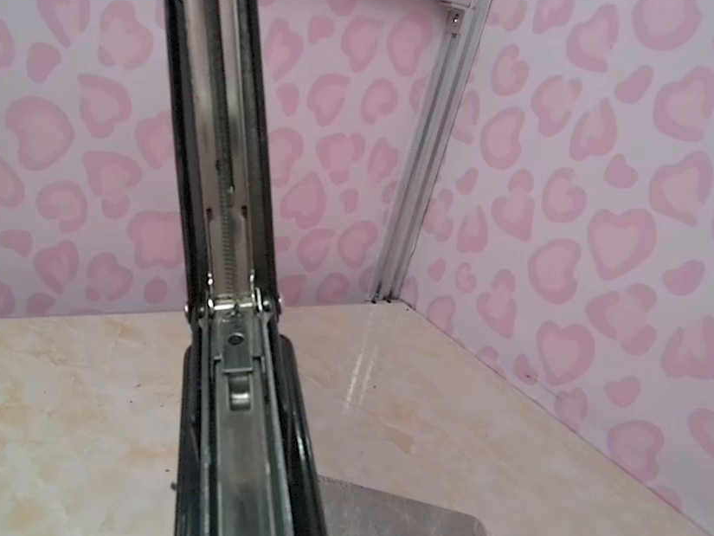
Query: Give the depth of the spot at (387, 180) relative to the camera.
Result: Roughly 902 mm from the viewpoint.
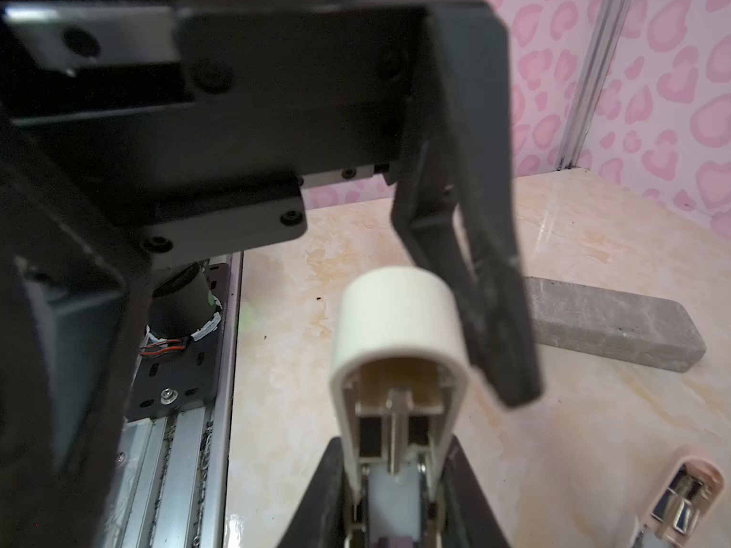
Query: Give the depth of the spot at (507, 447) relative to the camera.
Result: Roughly 249 mm from the viewpoint.
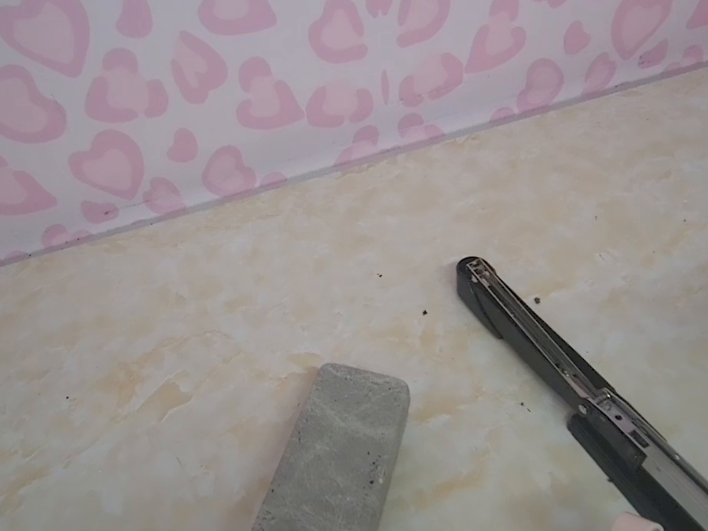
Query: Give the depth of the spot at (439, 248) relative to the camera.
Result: Roughly 477 mm from the viewpoint.
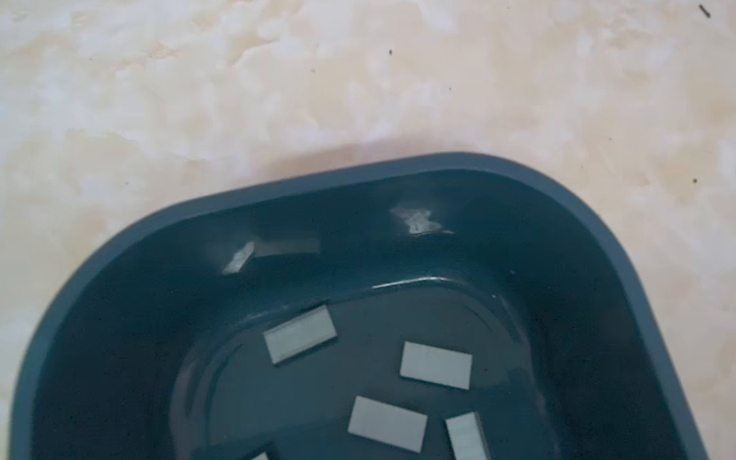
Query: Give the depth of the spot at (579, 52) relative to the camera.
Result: Roughly 235 mm from the viewpoint.
